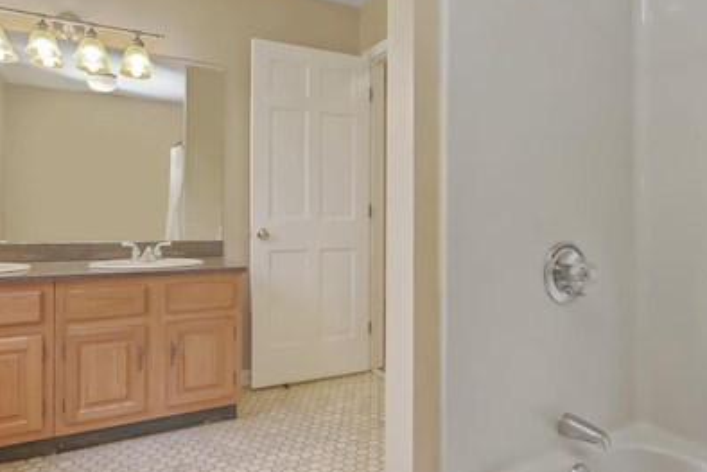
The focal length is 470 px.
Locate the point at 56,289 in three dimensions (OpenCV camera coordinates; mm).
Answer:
(-1270, 228, 2066)

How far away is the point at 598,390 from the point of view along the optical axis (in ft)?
4.39

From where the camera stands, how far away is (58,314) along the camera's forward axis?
2.07 metres

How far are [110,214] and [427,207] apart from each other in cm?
213

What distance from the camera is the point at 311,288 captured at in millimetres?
2952

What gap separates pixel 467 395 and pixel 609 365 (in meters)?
0.55

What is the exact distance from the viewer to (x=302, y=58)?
9.48ft

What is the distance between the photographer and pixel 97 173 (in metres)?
2.57

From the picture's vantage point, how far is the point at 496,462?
113 cm

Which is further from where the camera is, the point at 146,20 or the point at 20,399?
the point at 146,20

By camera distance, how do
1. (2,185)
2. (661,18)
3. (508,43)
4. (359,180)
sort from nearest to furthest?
(508,43)
(661,18)
(2,185)
(359,180)

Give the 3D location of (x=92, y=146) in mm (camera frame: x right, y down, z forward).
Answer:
(-1404, -488, 2565)

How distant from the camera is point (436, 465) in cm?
110

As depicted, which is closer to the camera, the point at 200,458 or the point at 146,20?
the point at 200,458

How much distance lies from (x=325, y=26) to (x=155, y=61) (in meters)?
1.12

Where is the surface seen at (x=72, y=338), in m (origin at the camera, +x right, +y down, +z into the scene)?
(-1.22, 0.44, 2.10)

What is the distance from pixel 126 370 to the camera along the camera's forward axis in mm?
2209

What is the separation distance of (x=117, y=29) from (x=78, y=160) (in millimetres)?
753

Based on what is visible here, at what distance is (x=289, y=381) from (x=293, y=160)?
1.36m

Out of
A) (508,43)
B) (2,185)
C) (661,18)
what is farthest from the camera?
(2,185)

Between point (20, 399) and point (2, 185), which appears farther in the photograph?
point (2, 185)

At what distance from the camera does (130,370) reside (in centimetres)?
221

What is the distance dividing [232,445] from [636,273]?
1.82 m
